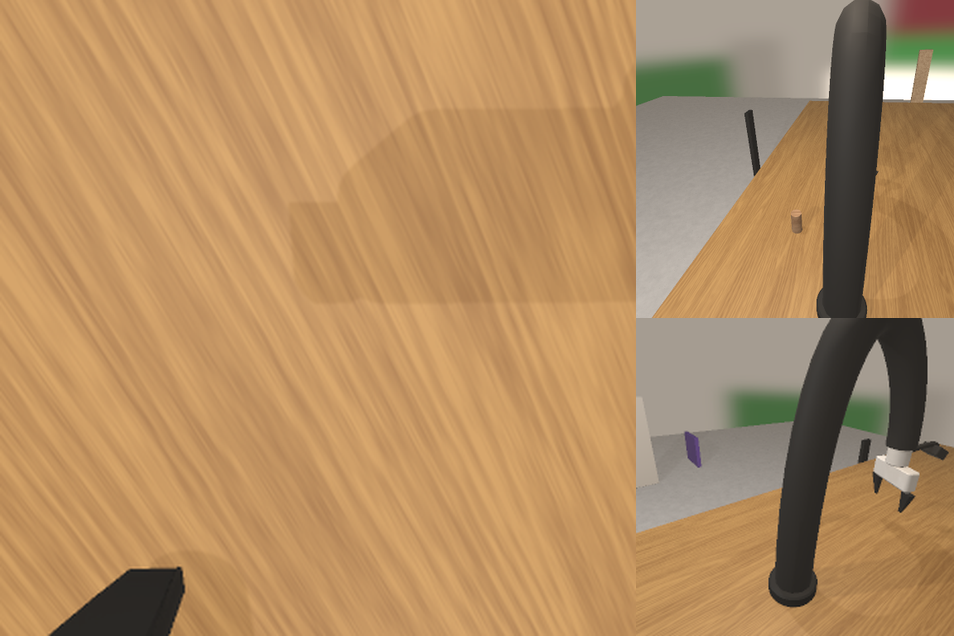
Need depth of the surface at (409, 100) from the camera. Answer in cm. No need to be exact. 19
9 cm — is the surface at (23, 248) closer than that to the camera? nope
What's the depth to the surface at (265, 558), in cm? No need to be exact. 25
